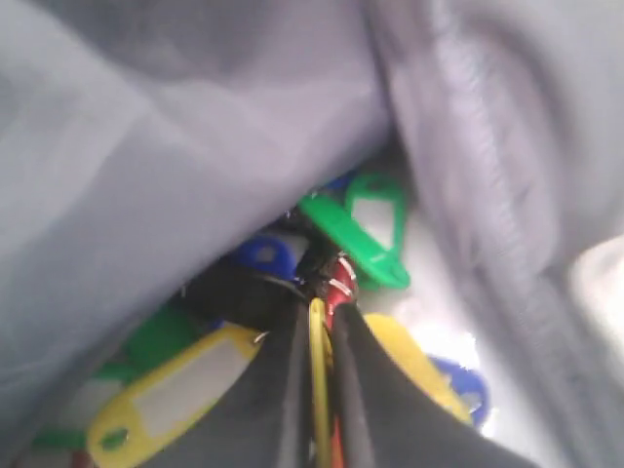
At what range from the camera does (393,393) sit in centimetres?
7.7

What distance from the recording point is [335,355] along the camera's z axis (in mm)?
95

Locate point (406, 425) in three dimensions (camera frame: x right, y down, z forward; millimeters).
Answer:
(13, 30, 67)

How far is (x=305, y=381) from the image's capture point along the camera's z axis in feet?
0.293

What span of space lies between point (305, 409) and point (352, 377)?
0.010 meters

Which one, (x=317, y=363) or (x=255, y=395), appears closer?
(x=255, y=395)

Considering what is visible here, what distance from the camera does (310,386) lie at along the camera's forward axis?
95 mm

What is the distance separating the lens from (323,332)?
103 mm

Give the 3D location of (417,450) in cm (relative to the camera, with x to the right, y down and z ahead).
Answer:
(1.3, 3.0, 6.1)

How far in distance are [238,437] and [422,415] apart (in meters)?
0.026

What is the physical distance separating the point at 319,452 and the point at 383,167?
0.450 ft

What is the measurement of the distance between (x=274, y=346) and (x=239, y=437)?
0.029 metres

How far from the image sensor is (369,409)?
0.073 metres

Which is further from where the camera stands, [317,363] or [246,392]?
[317,363]

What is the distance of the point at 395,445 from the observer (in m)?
0.062

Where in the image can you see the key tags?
(365, 224)

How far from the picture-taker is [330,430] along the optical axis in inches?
3.81
